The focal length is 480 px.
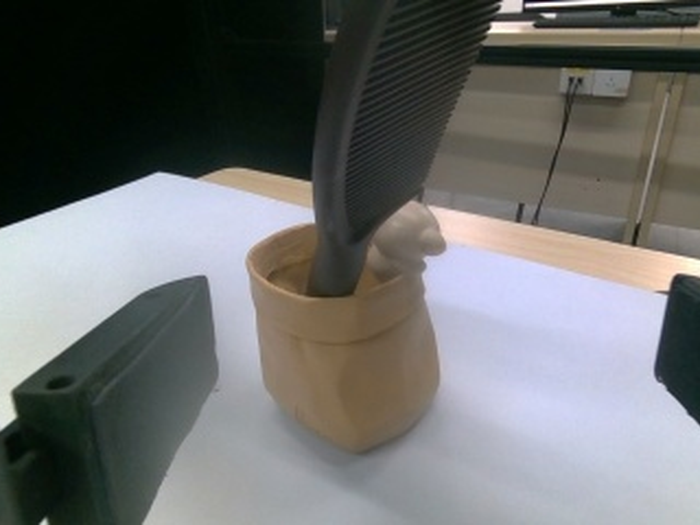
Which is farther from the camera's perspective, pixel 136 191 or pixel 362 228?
pixel 136 191

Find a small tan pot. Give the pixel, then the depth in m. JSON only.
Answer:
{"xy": [346, 351], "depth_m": 0.181}

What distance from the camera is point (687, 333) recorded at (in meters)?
0.08

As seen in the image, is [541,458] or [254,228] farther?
[254,228]

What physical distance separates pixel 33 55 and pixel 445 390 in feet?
4.14

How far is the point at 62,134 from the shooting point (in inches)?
46.61

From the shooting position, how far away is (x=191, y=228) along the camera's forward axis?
0.43 meters

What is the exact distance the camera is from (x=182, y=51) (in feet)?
4.70

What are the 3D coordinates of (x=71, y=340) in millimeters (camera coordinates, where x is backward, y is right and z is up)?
(-303, -168, -47)

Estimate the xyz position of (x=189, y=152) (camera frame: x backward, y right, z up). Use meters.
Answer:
(-1.485, -0.482, 0.335)

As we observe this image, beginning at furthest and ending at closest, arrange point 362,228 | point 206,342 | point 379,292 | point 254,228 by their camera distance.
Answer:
point 254,228
point 379,292
point 362,228
point 206,342

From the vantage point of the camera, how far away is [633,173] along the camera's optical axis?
1.22m

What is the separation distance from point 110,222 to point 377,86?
42.7cm

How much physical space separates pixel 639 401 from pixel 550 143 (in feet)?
4.11

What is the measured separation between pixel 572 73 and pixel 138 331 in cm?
136.8

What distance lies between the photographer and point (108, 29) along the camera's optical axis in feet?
4.06

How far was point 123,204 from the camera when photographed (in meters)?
0.51

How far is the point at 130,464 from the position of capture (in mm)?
67

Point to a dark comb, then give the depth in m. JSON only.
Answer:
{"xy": [394, 108], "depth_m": 0.113}
